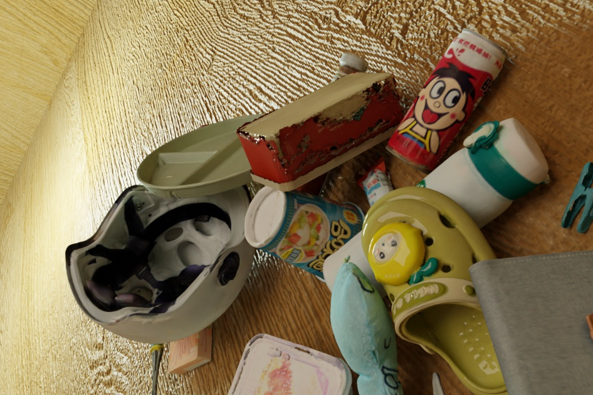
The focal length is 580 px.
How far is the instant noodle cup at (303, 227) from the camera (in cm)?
63.0
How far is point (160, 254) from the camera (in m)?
0.702
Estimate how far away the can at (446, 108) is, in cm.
55.5
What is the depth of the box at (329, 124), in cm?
60.9
